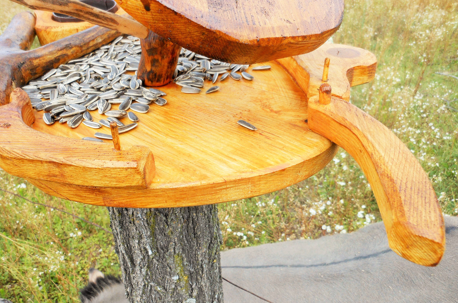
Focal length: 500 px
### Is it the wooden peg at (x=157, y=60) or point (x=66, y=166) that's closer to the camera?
Point (x=66, y=166)

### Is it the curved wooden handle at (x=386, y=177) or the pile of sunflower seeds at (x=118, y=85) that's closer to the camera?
The curved wooden handle

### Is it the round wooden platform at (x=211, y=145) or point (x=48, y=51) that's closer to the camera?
The round wooden platform at (x=211, y=145)

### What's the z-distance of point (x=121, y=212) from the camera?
Approximately 53.1 centimeters

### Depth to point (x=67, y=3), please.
Approximately 45.8 centimeters

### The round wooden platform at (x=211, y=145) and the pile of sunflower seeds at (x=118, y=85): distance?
Approximately 15.9 centimeters

